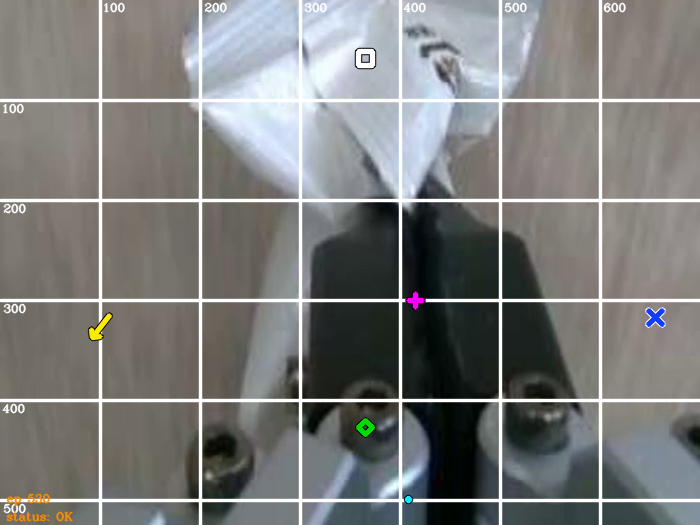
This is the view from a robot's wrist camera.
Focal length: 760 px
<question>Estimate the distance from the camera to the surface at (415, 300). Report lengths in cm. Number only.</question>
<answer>11.5</answer>
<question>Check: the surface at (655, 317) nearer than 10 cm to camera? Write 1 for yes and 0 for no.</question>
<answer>0</answer>
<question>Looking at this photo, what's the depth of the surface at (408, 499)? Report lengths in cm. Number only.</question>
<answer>9.2</answer>
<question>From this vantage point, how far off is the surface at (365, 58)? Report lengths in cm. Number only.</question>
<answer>13.1</answer>
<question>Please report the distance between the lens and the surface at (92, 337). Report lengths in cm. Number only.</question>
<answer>15.5</answer>
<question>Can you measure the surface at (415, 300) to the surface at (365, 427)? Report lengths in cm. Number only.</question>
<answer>2.7</answer>
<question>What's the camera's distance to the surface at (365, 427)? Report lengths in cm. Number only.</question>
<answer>9.1</answer>
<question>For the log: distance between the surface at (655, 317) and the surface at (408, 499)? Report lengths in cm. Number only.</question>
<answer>10.8</answer>
